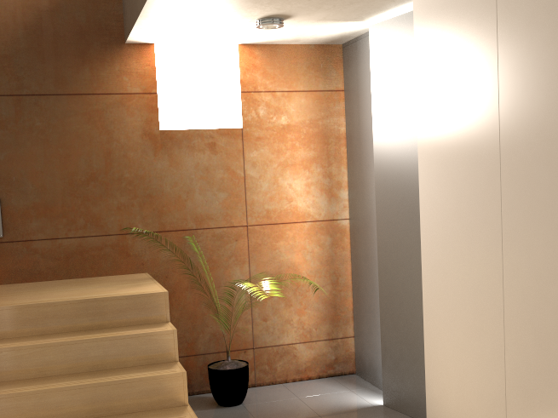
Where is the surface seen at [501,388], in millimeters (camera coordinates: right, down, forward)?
(1038, 839, 3483)

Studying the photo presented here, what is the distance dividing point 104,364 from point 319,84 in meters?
2.71

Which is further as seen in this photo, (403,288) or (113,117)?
(113,117)

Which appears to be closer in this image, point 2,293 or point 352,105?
point 2,293

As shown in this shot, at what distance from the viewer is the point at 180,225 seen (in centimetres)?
541

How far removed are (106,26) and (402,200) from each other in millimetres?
2345

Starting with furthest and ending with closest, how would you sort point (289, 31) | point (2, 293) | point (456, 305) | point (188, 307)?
point (188, 307) > point (289, 31) > point (2, 293) > point (456, 305)

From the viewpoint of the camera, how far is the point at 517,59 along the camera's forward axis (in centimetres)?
325

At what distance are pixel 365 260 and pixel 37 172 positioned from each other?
7.79 ft

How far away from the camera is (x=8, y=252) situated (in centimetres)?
508

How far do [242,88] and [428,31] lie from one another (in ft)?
6.10

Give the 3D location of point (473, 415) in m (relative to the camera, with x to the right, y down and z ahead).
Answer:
(0.97, 1.03, 3.74)

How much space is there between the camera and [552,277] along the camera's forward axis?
308cm

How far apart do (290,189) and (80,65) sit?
1716mm

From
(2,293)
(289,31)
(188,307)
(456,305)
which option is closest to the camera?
(456,305)

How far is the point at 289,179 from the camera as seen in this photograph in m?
5.64

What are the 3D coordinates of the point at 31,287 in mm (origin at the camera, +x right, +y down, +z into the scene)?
(-1595, 507, 4877)

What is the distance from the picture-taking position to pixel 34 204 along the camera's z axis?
202 inches

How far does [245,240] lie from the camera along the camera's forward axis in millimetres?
5552

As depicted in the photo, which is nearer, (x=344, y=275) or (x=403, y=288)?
(x=403, y=288)

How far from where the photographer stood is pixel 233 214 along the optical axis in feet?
18.1

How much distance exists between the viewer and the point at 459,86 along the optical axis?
12.2 ft

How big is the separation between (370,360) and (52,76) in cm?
301
